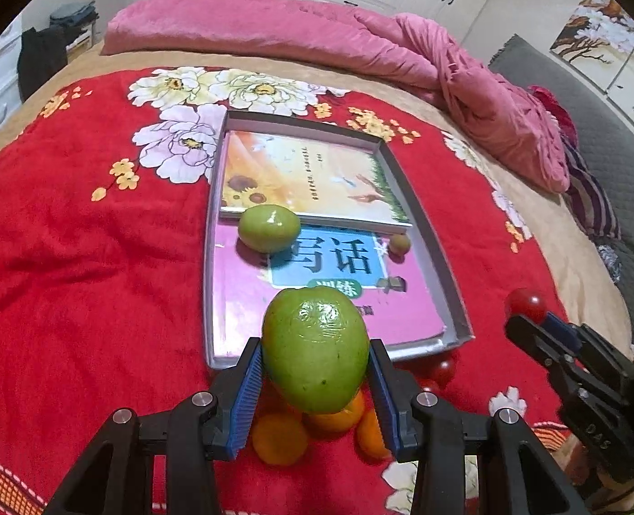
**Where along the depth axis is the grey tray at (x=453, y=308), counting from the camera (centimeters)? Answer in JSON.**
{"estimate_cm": 25.1}

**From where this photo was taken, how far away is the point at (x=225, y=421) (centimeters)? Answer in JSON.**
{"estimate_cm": 6.7}

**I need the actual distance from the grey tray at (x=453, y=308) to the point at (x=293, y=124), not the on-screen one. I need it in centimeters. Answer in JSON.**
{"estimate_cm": 29.3}

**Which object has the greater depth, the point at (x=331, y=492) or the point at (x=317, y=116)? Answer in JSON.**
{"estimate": "point at (x=317, y=116)"}

